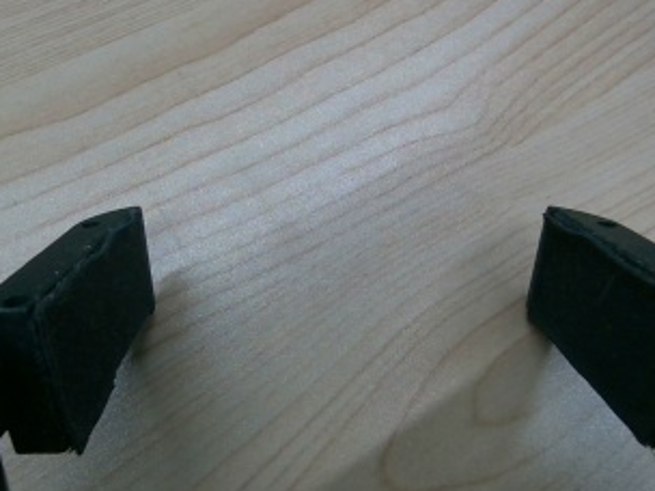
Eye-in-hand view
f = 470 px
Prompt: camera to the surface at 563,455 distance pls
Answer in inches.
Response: approx. 3.6 inches

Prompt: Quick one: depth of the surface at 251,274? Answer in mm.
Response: approx. 104 millimetres

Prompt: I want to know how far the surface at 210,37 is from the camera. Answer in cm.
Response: approx. 13.1 centimetres

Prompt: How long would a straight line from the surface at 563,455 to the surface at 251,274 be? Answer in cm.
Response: approx. 7.3 centimetres

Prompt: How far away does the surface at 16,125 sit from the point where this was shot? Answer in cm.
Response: approx. 11.6 centimetres

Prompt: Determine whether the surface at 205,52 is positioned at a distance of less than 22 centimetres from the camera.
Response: yes

